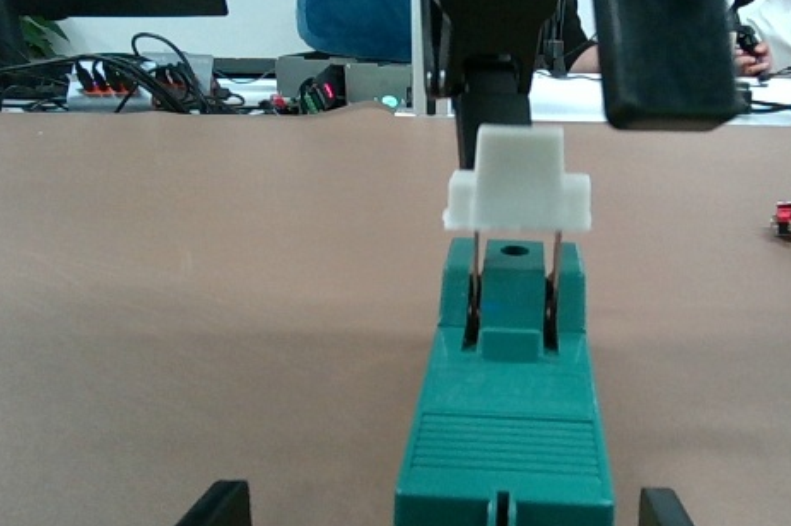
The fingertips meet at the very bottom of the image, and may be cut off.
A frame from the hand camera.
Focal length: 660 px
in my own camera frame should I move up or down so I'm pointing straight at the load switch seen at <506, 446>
up
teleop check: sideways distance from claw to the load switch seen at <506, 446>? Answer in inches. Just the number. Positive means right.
0.6
